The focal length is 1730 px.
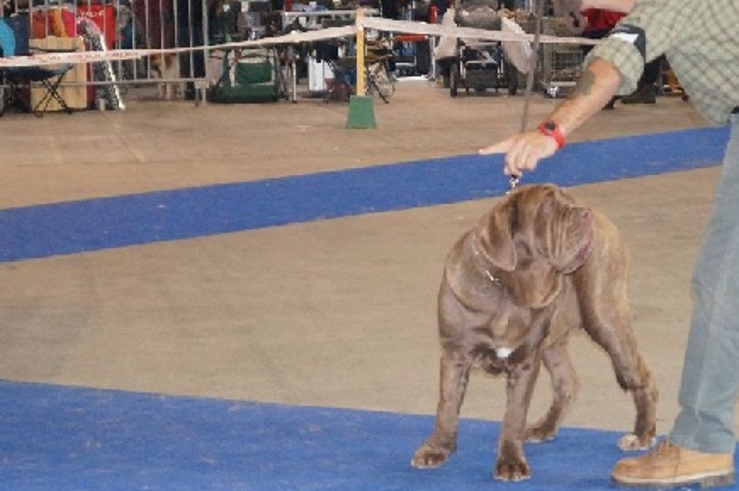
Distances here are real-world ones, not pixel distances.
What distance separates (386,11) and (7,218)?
35.7ft

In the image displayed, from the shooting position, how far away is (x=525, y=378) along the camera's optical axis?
14.9ft

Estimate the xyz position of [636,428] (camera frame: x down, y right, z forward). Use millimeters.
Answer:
(526, 765, 4966)

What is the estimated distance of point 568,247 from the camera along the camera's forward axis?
167 inches

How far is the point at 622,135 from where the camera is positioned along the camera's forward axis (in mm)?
14143

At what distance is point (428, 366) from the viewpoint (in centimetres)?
626

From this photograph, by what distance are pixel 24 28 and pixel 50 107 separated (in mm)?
1058

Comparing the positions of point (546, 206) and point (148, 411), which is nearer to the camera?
point (546, 206)

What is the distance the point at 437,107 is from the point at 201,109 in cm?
246

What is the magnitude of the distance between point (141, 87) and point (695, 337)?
54.2ft

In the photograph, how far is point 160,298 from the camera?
7.76 m

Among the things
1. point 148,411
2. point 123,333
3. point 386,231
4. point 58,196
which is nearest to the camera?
point 148,411

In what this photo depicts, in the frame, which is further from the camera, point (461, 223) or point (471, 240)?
point (461, 223)

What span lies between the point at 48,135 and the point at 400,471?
438 inches

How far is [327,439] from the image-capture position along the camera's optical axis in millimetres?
5237

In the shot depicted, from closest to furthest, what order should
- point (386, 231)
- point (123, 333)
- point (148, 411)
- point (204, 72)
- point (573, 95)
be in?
point (573, 95) → point (148, 411) → point (123, 333) → point (386, 231) → point (204, 72)

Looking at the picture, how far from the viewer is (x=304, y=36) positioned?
14.8m

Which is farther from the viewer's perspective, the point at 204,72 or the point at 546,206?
the point at 204,72

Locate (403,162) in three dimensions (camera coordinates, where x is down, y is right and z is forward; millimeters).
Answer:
(-613, 250, 12728)

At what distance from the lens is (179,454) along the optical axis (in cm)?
509

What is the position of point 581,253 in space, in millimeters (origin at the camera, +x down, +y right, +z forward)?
(21, 529, 4308)

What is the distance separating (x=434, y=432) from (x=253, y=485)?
0.53 meters

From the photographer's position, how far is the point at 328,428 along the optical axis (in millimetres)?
5373
